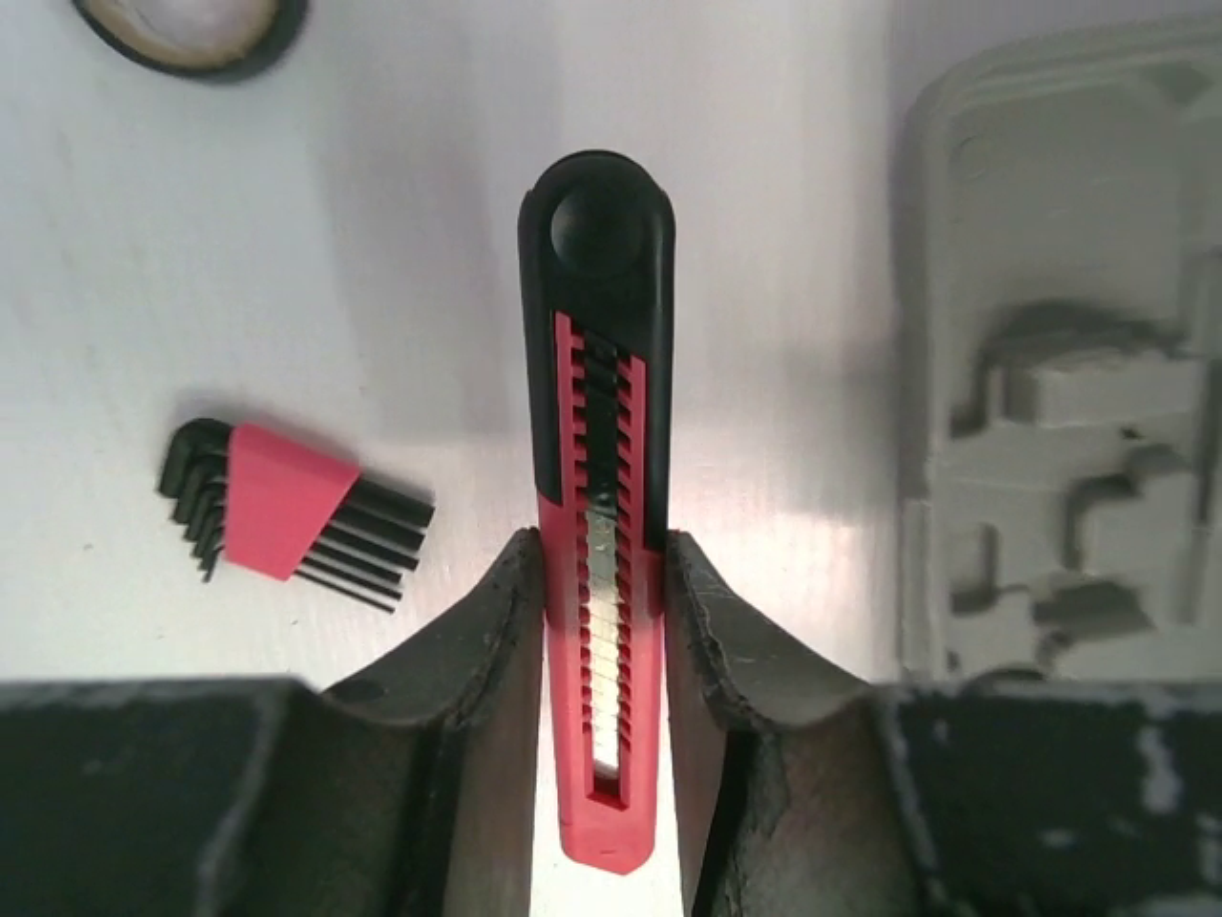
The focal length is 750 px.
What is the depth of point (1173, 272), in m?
0.172
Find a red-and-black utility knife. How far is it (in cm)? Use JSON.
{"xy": [596, 224], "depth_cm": 11.2}
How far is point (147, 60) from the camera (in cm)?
14.0
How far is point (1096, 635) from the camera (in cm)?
19.3
